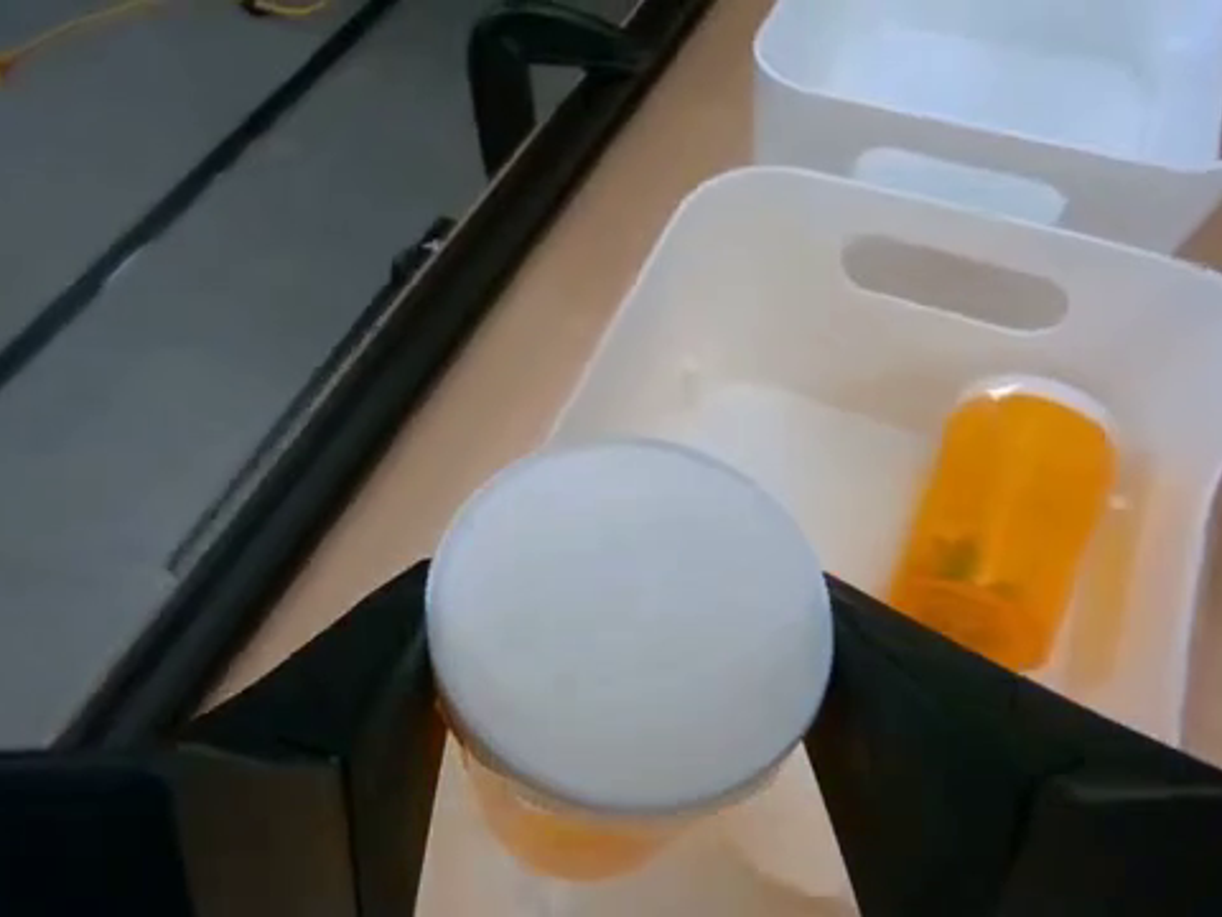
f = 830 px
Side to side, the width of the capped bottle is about 0.042 meters.
